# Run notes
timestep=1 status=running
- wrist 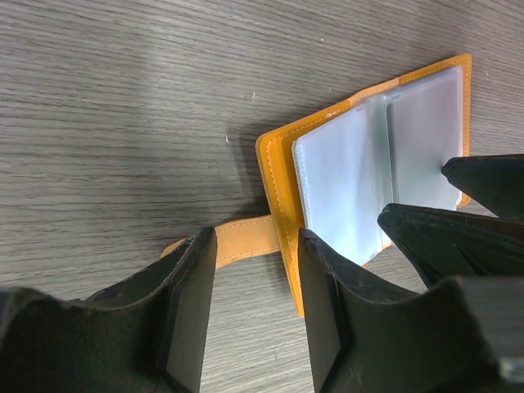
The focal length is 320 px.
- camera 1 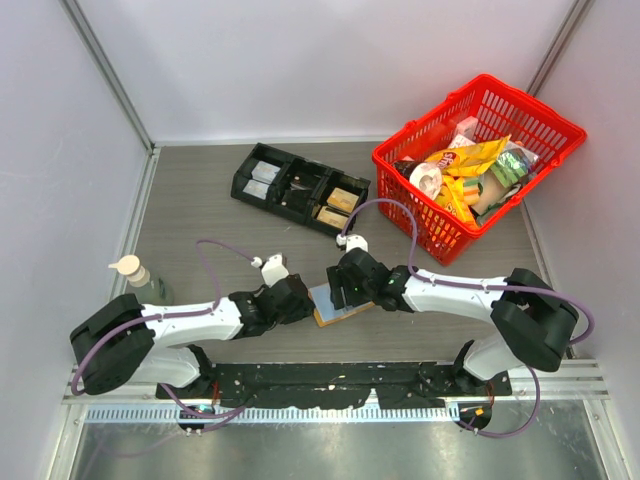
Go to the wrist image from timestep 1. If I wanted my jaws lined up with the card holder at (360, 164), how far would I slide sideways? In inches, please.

2 inches right

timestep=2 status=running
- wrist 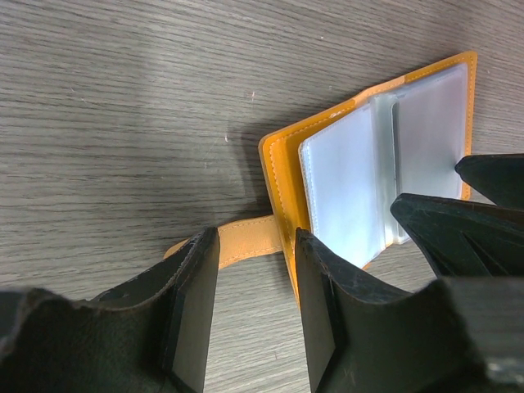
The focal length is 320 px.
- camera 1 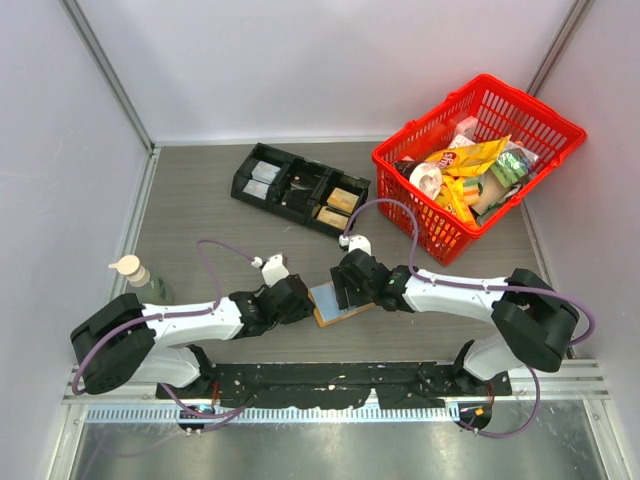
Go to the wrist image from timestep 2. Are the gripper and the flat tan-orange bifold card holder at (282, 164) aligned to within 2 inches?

Yes

